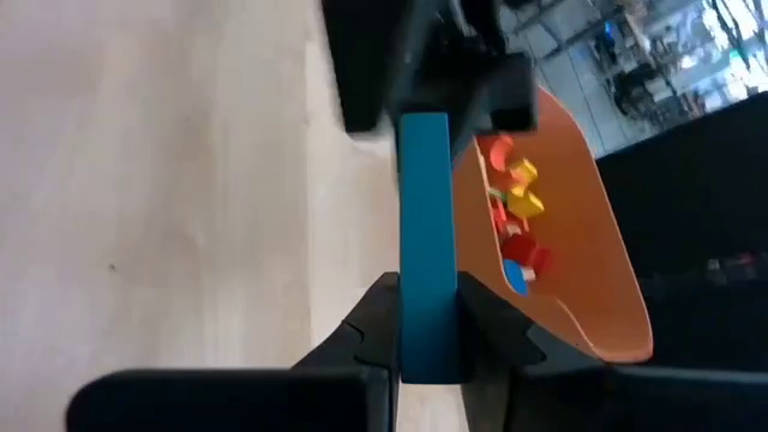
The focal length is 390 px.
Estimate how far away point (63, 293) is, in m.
0.177
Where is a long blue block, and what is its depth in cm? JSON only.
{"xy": [430, 364], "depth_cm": 8.4}
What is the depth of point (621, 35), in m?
4.773
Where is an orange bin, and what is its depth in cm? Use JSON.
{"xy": [582, 301], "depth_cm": 42.0}
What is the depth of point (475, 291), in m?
0.089
